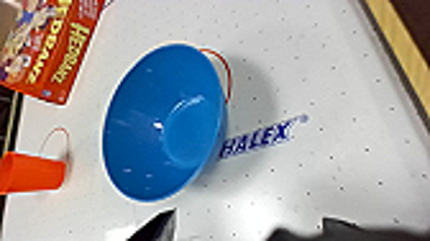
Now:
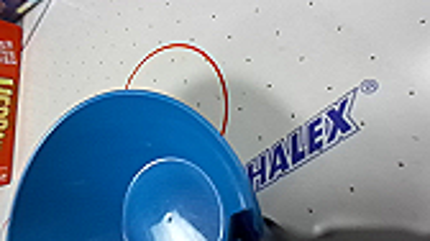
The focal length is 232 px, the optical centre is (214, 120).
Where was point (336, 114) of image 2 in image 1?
[281, 127]
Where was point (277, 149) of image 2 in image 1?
[244, 138]
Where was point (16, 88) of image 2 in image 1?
[89, 36]
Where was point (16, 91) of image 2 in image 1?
[89, 38]
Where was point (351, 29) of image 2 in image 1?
[309, 83]
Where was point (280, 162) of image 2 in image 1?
[242, 145]
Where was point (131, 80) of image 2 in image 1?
hidden
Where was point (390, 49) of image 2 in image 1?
[322, 102]
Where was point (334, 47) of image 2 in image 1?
[296, 89]
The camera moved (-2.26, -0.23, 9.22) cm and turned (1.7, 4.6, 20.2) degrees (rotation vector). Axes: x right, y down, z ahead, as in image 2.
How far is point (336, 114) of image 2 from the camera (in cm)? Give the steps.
Match in image 1: (281, 127)
Lens distortion: small
Without the rotation = (281, 127) rotated by (-1.7, -4.6, -20.2) degrees = (261, 114)
Parallax in x = 261 - 336 = -75 px
Pixels from centre = 261 - 214 = 47 px
Depth = (focal length * move right - pixels from centre * move ahead) / parallax = (232 * (-2.26) - 47 * 9.22) / (-75) = (-524.32 - 433.34) / (-75) = -957.66 / (-75) = 12.8 cm
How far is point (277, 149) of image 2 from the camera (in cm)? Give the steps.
Match in image 1: (244, 138)
Lens distortion: small
Without the rotation = (244, 138) rotated by (-1.7, -4.6, -20.2) degrees = (231, 136)
Parallax in x = 231 - 277 = -46 px
Pixels from centre = 231 - 214 = 17 px
Depth = (focal length * move right - pixels from centre * move ahead) / parallax = (232 * (-2.26) - 17 * 9.22) / (-46) = (-524.32 - 156.74) / (-46) = -681.06 / (-46) = 14.8 cm
